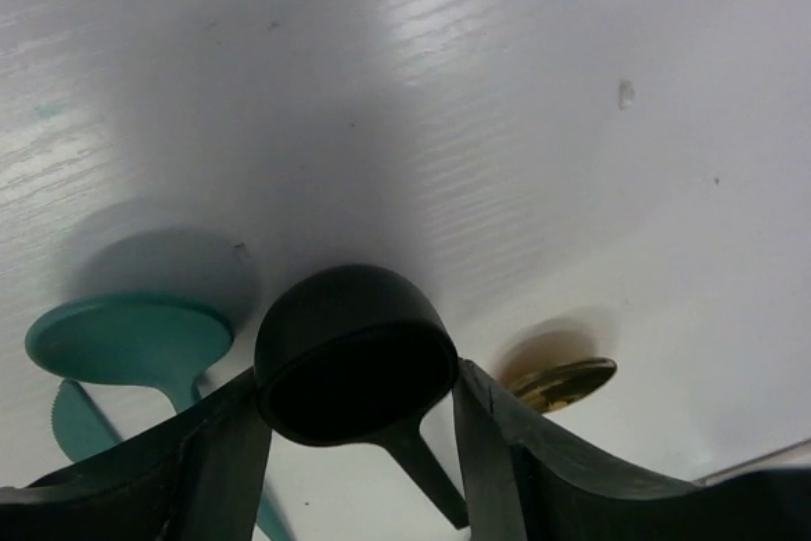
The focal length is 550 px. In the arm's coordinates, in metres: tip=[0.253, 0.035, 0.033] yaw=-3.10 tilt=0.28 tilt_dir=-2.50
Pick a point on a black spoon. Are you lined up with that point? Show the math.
Black spoon: pixel (356, 353)
Going straight down, the gripper lands at: (363, 371)
Gap right in the picture ≈ -0.002 m
Gap up in the picture ≈ 0.011 m
Picture right, in the arm's axes = (cos(yaw), sin(yaw)) = (cos(-3.10), sin(-3.10)) = (-0.999, -0.042)
Picture up, in the arm's axes = (-sin(yaw), cos(yaw)) = (0.042, -0.999)
Move = gap right × picture right + gap up × picture up = -0.002 × (-0.999, -0.042) + 0.011 × (0.042, -0.999) = (0.002, -0.011) m
Goal = tip + move = (0.253, 0.035) + (0.002, -0.011) = (0.255, 0.024) m
Distance to move = √(0.002² + (-0.011)²) = 0.011 m
Lined up (within 0.02 m)? 0.011 < 0.02, so yes
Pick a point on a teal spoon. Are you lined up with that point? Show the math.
Teal spoon: pixel (140, 339)
Going straight down, the gripper lands at: (363, 371)
Gap right in the picture ≈ -0.050 m
Gap up in the picture ≈ 0.026 m
Picture right, in the arm's axes = (cos(yaw), sin(yaw)) = (cos(-3.10), sin(-3.10)) = (-0.999, -0.042)
Picture up, in the arm's axes = (-sin(yaw), cos(yaw)) = (0.042, -0.999)
Move = gap right × picture right + gap up × picture up = -0.050 × (-0.999, -0.042) + 0.026 × (0.042, -0.999) = (0.051, -0.024) m
Goal = tip + move = (0.253, 0.035) + (0.051, -0.024) = (0.304, 0.011) m
Distance to move = √(0.051² + (-0.024)²) = 0.056 m
Lined up (within 0.02 m)? 0.056 ≥ 0.02, so no
